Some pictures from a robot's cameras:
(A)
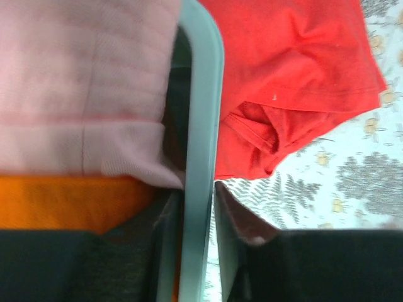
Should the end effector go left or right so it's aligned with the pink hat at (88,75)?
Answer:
left
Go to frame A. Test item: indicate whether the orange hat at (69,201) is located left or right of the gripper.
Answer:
left
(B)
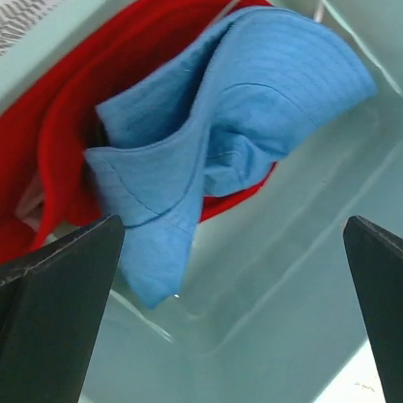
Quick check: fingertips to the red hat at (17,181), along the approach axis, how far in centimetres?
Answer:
approx. 3.2 cm
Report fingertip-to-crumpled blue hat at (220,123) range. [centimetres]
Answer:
approx. 9.9 cm
